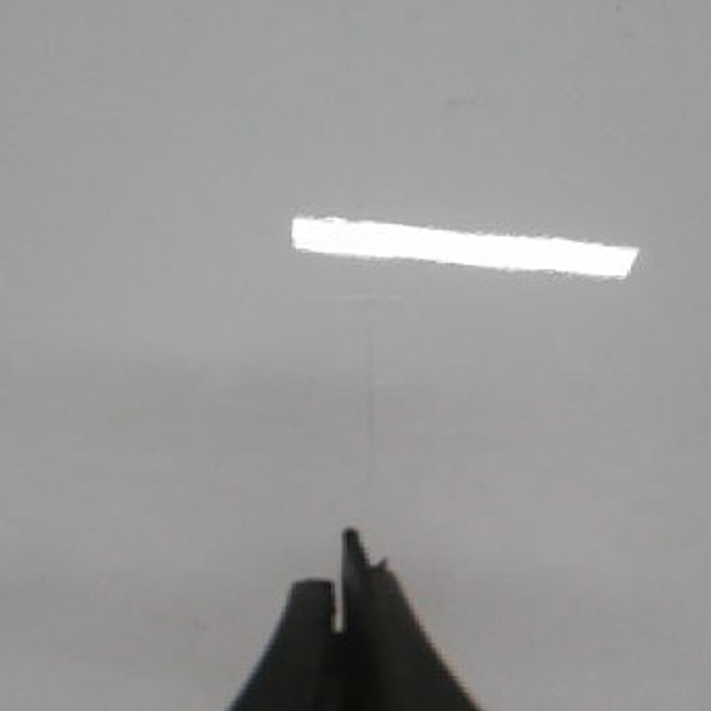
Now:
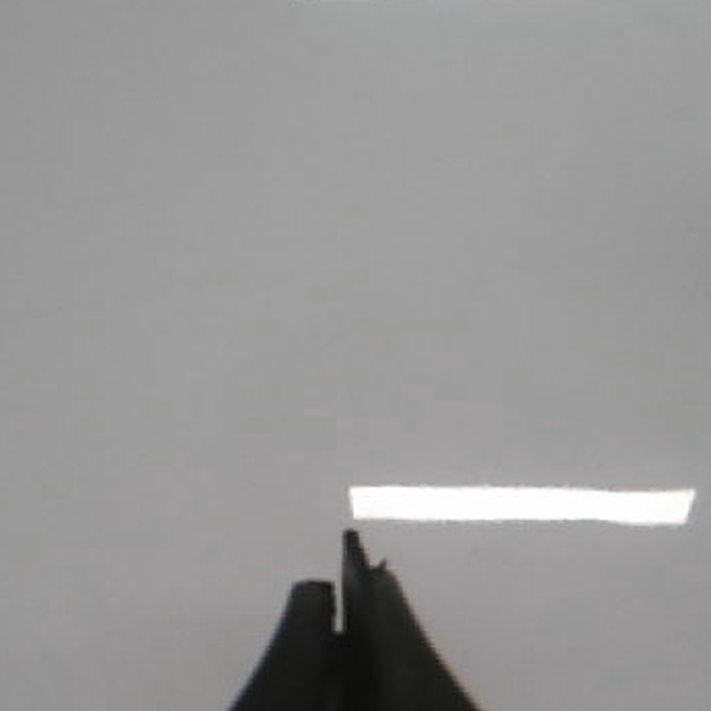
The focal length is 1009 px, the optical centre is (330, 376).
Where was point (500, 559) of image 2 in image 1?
[482, 119]
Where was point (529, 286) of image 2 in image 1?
out of view
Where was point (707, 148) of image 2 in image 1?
out of view
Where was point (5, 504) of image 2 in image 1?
out of view
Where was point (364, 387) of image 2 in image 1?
out of view
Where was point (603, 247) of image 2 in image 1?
out of view
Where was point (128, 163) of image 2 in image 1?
out of view
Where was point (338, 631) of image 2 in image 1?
on the gripper
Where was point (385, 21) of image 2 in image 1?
out of view
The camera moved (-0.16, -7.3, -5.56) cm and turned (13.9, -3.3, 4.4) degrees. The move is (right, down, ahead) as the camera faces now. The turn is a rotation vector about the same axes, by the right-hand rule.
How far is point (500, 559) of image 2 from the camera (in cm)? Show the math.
Same point in image 1: (482, 119)
Lens distortion: small
Corrected for the turn = (482, 119) rotated by (-13.9, 3.3, -4.4) degrees = (526, 355)
Shift in y = 355 - 559 = -204 px
Pixels from centre = 355 - 376 = -21 px
Depth = (focal length * move down - pixels from centre * move ahead) / shift = (1009 * (-7.3) - (-21) * (-5.56)) / (-204) = (-7365.7 - 116.76) / (-204) = -7482.46 / (-204) = 36.7 cm
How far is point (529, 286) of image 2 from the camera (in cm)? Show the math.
Same point in image 1: out of view, so can't triangulate
Depth: about 38.9 cm
